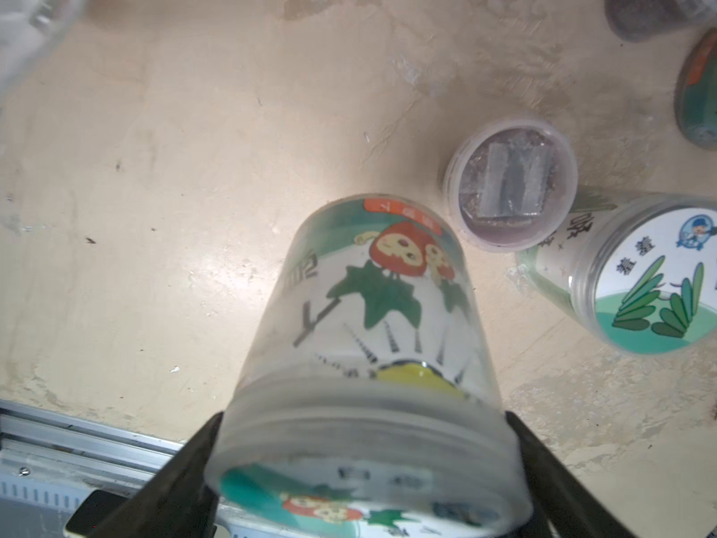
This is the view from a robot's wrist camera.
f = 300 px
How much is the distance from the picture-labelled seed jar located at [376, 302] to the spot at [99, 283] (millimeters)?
Around 285 millimeters, point to point.
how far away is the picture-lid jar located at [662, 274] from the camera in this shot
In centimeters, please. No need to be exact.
Close to 15 centimeters.
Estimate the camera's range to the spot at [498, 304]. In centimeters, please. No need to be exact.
26 centimeters or so.
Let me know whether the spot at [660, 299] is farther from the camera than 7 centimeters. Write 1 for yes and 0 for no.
1
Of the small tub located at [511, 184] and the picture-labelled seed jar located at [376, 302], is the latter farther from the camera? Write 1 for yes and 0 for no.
0
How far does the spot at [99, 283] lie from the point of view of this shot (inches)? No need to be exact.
It's roughly 10 inches from the lens.
